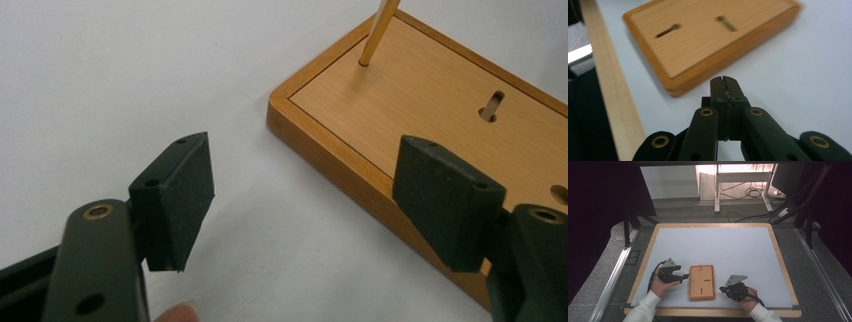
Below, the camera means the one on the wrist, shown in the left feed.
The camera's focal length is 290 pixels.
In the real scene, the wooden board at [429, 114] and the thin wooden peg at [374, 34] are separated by 4.8 cm, point to point.
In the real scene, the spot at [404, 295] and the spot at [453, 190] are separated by 6.6 cm, point to point.
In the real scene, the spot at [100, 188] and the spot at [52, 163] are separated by 2.6 cm, point to point.
